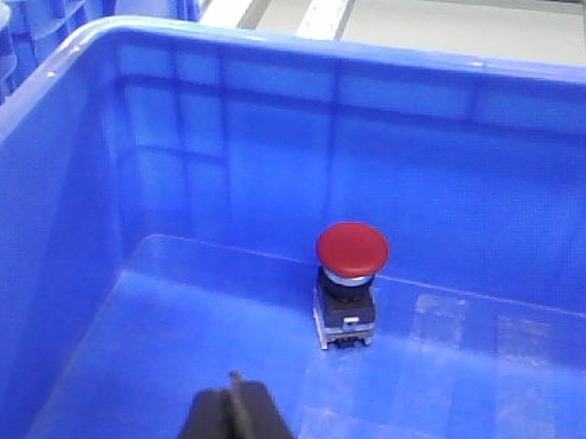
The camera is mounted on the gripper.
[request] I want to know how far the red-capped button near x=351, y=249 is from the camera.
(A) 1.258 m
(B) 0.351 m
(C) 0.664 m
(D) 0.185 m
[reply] (B) 0.351 m
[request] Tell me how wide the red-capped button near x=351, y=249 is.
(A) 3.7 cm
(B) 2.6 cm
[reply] (A) 3.7 cm
